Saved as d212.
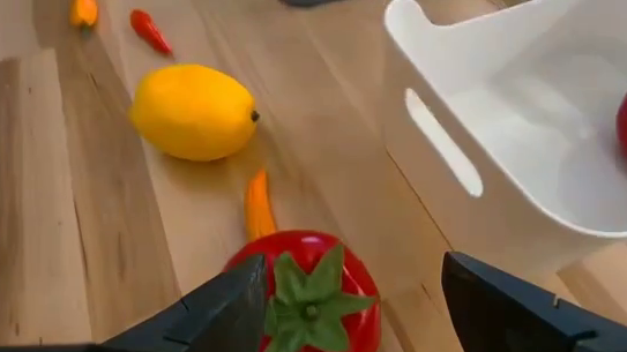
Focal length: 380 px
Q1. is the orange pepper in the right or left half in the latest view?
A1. left

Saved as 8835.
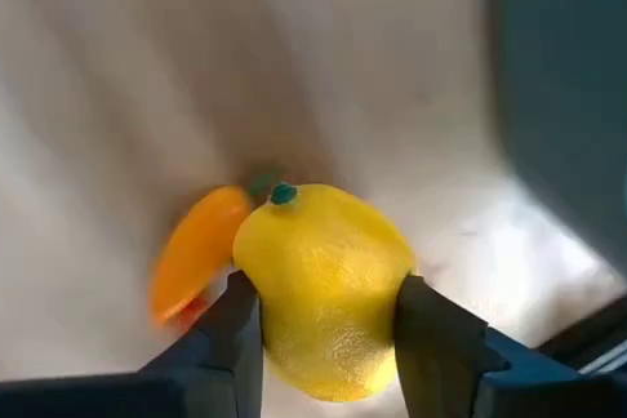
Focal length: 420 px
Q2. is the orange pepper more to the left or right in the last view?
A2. left

